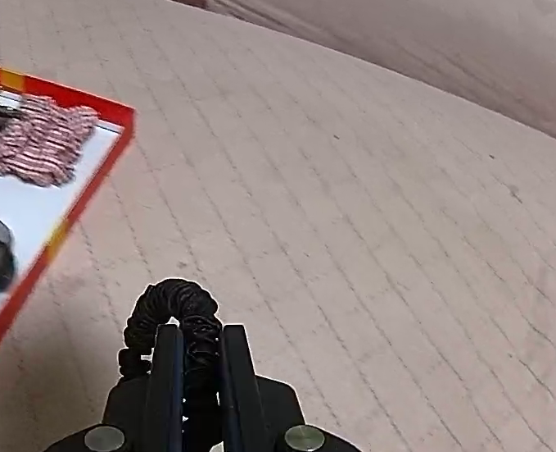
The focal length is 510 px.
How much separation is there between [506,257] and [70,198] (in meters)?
0.37

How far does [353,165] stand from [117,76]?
0.24 meters

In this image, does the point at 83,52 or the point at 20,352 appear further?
the point at 83,52

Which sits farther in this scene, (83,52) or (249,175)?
(83,52)

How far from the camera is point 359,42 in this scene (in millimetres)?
613

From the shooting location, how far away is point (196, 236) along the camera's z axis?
0.36 meters

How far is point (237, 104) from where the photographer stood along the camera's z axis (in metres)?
0.47

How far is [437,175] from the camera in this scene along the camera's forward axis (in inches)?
18.85

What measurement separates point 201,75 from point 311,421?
350 millimetres

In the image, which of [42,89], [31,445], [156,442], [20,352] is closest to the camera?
[156,442]

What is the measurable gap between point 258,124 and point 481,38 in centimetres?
33.7

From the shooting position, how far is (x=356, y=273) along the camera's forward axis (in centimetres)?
37.8

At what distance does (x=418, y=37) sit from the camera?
1.942 ft

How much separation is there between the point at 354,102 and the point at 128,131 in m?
0.25

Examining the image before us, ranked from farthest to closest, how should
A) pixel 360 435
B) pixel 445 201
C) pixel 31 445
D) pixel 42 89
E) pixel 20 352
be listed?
pixel 445 201 > pixel 42 89 > pixel 360 435 > pixel 20 352 > pixel 31 445

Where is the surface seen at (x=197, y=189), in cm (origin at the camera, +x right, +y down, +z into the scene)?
(-6.3, -2.9, 39.0)

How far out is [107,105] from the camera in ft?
1.27

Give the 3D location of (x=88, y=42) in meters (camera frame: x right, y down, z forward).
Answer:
(-0.200, -0.200, 0.490)

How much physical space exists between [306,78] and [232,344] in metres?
0.47

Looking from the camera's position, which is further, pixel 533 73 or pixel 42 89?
pixel 533 73

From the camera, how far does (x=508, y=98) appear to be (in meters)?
0.61

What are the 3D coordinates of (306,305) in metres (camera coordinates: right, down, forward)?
(0.021, 0.055, 0.349)

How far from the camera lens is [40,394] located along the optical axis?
254 millimetres
